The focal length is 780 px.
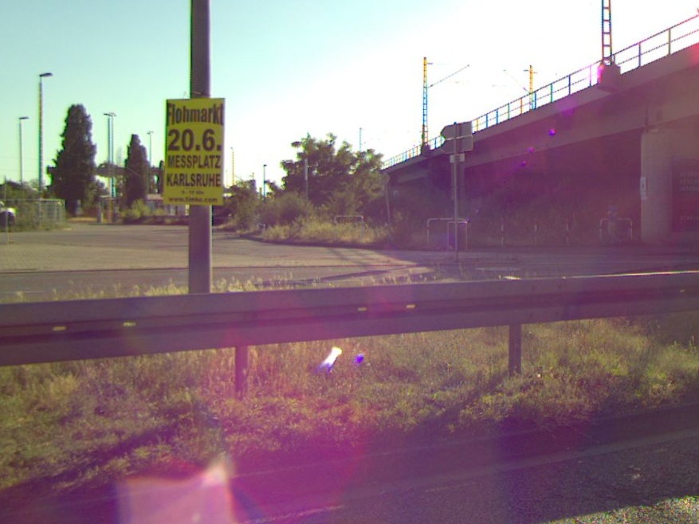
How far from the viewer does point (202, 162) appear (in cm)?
707

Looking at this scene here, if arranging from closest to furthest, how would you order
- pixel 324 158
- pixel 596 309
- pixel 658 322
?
pixel 596 309 < pixel 658 322 < pixel 324 158

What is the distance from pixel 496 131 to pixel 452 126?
109 ft

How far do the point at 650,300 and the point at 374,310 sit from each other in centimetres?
221

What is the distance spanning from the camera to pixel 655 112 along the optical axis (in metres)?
31.2

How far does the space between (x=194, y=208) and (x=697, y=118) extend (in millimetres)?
29115

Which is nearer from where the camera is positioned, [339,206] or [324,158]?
[339,206]

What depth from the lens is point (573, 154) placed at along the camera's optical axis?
56.2m

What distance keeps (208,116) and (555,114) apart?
37531 mm

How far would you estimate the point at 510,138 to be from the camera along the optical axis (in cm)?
5254

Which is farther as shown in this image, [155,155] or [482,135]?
[482,135]

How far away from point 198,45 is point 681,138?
2802 centimetres

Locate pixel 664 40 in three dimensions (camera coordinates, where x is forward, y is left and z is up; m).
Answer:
(26.18, -11.18, 7.60)

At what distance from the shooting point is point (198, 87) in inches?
282

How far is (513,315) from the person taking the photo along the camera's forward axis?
17.5ft

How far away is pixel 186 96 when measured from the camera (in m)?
7.12

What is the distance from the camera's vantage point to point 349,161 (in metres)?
59.4

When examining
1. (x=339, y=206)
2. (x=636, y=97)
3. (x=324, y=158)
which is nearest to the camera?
(x=636, y=97)

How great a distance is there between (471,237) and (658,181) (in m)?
8.30

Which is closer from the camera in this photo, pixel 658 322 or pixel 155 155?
pixel 155 155

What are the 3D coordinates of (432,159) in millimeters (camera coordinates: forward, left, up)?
(71735, -7647, 9043)

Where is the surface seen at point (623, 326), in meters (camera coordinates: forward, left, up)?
(7.56, -2.72, -0.63)

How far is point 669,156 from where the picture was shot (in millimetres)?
30486
